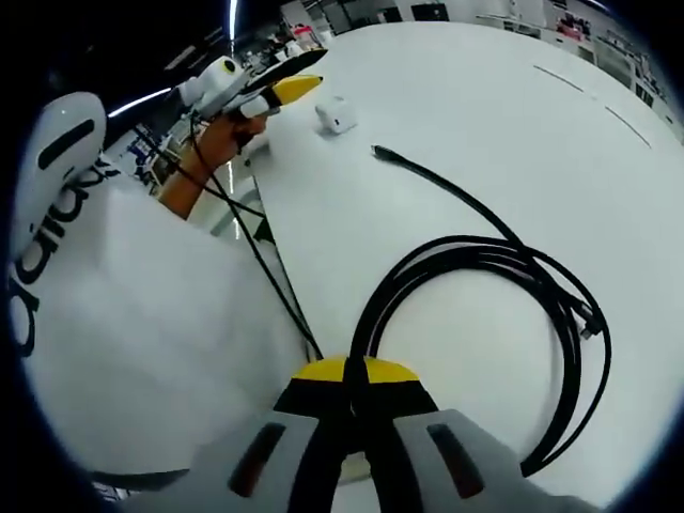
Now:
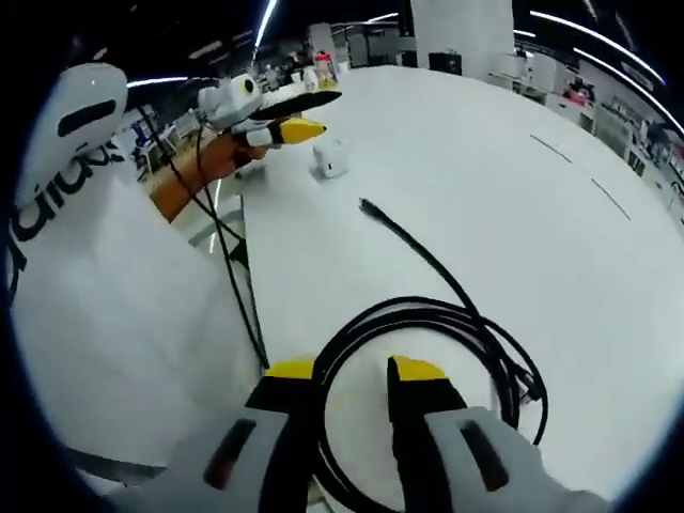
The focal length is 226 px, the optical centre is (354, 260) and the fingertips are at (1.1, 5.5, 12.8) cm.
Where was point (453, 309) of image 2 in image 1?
[496, 244]
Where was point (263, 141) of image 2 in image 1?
[259, 110]
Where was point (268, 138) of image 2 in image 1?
[264, 105]
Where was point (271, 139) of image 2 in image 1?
[268, 105]
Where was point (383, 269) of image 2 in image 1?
[413, 214]
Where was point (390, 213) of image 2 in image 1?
[407, 155]
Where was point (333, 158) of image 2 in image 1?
[339, 113]
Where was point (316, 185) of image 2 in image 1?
[326, 144]
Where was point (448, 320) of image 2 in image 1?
[492, 256]
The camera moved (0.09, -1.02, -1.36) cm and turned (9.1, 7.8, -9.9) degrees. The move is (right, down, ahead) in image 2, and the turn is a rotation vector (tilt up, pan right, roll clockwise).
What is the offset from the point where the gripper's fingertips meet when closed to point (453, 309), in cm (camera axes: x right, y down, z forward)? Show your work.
Match in image 1: (496, 244)
Lens distortion: too large to triangulate
Depth by eye ~ 14.9 cm
Right of the camera ~ 7.1 cm
Down from the camera ~ 3.5 cm
Offset = (right, down, depth) - fingertips = (7.1, 3.5, 14.9) - (1.1, 5.5, 12.8) = (6.0, -2.0, 2.1) cm
If I closed now, would that point be between the fingertips? no
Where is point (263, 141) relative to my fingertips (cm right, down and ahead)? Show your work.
Match in image 1: (259, 110)
Lens distortion: too large to triangulate
Depth by eye ~ 21.6 cm
Right of the camera ~ -10.4 cm
Down from the camera ~ -13.6 cm
Offset = (right, down, depth) - fingertips = (-10.4, -13.6, 21.6) - (1.1, 5.5, 12.8) = (-11.5, -19.1, 8.8) cm
If I closed now, would that point be between the fingertips? no
